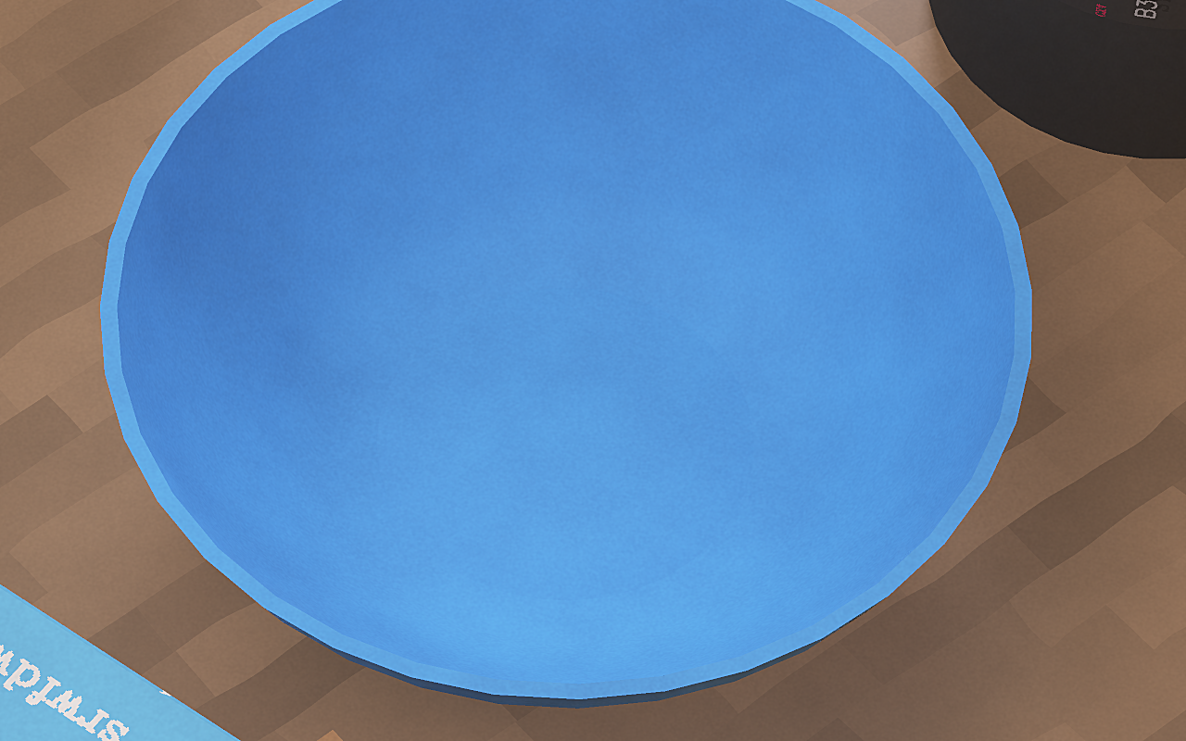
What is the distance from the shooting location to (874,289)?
89.6 cm

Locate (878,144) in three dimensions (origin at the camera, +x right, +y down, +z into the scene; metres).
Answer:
(0.053, -0.042, 0.895)

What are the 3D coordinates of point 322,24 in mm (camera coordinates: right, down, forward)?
(-50, -64, 896)

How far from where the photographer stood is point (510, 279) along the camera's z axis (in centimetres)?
91.5

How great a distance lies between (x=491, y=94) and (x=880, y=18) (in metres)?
0.089

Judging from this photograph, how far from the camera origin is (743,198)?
0.913 m

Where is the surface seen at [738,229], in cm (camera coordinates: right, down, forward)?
(2.7, -2.7, 91.3)

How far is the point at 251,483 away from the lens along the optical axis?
873mm

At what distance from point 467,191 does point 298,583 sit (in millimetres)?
98

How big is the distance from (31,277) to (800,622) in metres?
0.171

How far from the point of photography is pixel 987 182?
874 mm

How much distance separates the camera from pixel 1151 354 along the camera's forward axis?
2.994 feet

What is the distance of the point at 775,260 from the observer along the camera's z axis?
91.0 centimetres

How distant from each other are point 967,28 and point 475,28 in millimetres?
99

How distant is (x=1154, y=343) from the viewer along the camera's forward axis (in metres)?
0.914

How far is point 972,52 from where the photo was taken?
37.13 inches

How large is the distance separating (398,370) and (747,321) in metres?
0.066

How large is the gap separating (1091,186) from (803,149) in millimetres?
64
